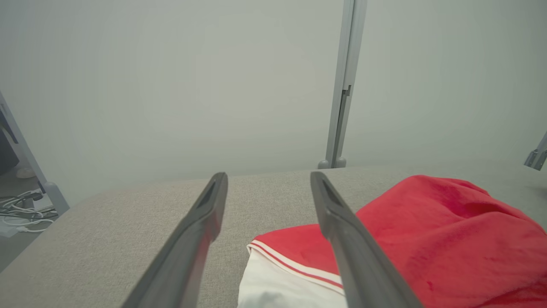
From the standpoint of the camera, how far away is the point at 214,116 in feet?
2.153

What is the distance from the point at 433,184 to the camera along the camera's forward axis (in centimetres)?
28.3

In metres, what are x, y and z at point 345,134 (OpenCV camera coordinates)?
(0.258, -0.104, 0.760)

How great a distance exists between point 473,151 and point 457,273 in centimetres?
95.8

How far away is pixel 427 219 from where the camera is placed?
242 millimetres

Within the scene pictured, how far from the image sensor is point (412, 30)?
0.614 meters

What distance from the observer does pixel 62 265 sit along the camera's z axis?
10.06 inches

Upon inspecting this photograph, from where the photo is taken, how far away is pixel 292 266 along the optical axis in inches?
7.83

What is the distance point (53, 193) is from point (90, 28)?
0.564 metres

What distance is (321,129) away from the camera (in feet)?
2.384

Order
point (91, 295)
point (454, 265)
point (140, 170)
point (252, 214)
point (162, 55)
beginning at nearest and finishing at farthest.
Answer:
point (454, 265)
point (91, 295)
point (252, 214)
point (162, 55)
point (140, 170)

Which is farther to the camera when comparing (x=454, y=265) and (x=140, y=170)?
(x=140, y=170)

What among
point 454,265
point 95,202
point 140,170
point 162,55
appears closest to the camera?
point 454,265

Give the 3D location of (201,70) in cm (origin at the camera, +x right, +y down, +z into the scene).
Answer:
(-20.4, -26.5, 59.0)

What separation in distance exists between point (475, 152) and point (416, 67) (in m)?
0.513

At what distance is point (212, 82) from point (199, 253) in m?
0.622

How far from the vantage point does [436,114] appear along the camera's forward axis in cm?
75.7

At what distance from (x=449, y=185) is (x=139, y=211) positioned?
470 millimetres

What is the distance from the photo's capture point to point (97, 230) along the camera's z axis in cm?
31.0

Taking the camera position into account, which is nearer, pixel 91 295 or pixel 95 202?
pixel 91 295

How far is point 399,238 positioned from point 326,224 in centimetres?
19.1

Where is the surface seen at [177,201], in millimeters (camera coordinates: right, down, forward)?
(-171, 67, 373)

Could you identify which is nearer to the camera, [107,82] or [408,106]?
[107,82]
